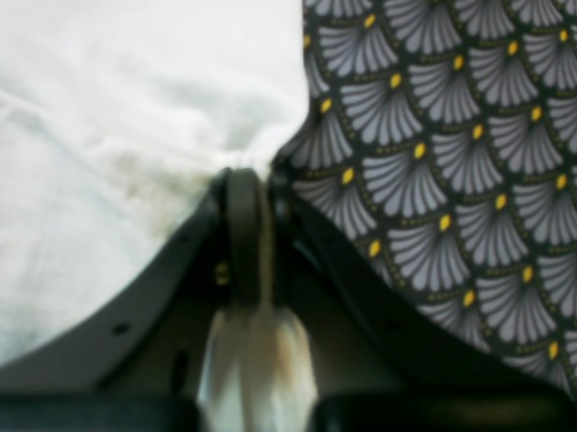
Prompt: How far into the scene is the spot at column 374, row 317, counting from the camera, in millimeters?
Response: The camera is 62 millimeters from the spot at column 374, row 317.

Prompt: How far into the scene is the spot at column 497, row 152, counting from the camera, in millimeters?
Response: The camera is 129 millimeters from the spot at column 497, row 152.

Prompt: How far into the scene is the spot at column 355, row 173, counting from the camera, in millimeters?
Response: The camera is 119 millimeters from the spot at column 355, row 173.

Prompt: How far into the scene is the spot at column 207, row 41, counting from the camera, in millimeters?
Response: The camera is 108 millimeters from the spot at column 207, row 41.

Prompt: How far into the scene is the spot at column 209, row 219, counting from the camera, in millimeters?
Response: The camera is 88 millimeters from the spot at column 209, row 219.

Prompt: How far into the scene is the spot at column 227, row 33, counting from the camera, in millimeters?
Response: The camera is 110 millimeters from the spot at column 227, row 33.

